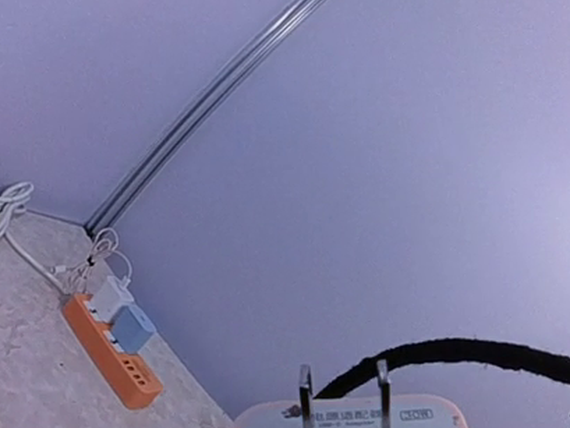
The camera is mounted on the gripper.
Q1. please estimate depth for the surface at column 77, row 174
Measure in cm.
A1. 77.4 centimetres

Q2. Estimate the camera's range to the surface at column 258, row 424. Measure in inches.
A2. 3.2 inches

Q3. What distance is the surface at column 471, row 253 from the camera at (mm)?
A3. 701 millimetres

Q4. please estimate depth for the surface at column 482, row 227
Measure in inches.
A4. 27.7 inches

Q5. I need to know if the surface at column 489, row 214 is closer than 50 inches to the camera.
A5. yes

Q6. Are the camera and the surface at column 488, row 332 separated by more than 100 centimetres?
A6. no

